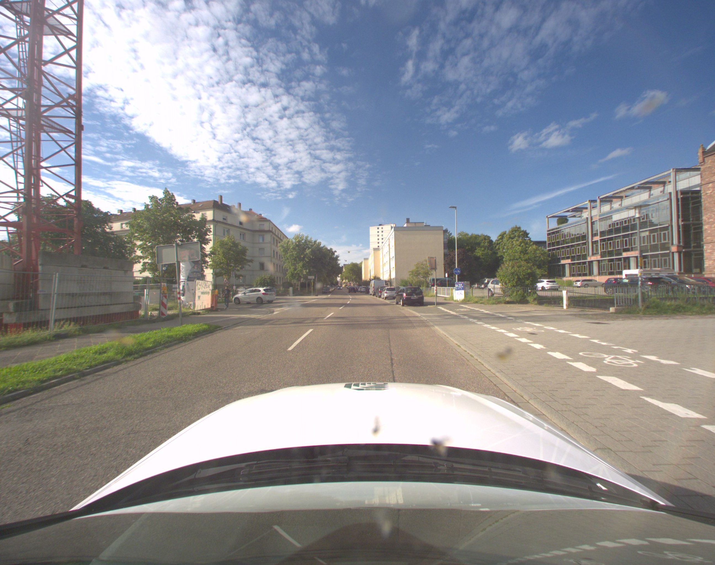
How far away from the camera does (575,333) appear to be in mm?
7455

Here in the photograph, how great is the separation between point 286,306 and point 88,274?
1229cm

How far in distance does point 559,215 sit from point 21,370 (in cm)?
8193

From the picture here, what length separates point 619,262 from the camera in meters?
46.6

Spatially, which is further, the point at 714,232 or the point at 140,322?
the point at 714,232

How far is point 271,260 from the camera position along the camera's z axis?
194 feet

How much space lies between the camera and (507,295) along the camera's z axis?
19334mm

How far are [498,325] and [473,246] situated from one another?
64771mm

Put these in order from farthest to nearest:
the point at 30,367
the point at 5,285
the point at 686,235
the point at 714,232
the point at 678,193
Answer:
the point at 686,235 > the point at 678,193 > the point at 714,232 > the point at 5,285 > the point at 30,367

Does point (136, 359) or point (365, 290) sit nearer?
point (136, 359)

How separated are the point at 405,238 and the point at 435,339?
61.6 metres

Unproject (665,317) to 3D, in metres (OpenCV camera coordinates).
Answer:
(11.88, 1.40, 10.51)

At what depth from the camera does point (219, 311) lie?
60.0ft

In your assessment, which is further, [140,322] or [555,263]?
[555,263]

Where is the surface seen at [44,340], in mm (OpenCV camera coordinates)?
(-9177, 1706, 7728)

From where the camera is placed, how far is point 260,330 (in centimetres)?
977

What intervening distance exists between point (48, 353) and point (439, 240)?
221 feet

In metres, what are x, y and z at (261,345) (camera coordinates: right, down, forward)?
(-2.71, 1.70, 7.15)

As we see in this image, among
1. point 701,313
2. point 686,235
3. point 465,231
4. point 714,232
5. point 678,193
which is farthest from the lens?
point 465,231

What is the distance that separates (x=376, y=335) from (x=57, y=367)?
22.7 ft

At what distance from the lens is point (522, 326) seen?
8975 millimetres

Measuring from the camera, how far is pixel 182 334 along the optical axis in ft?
27.4

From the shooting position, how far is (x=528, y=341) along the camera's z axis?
656 centimetres
